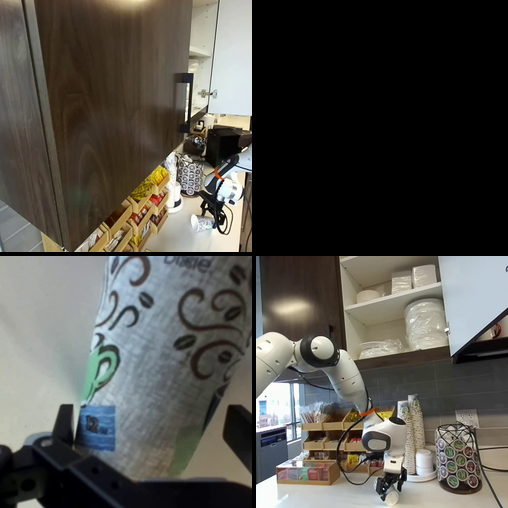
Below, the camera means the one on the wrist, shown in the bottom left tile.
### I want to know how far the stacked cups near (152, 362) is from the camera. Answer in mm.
124mm

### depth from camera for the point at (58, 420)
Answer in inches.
5.3in

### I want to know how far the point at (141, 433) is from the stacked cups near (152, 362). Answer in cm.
3.2cm

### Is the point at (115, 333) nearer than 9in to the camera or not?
yes

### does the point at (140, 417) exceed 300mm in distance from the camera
no

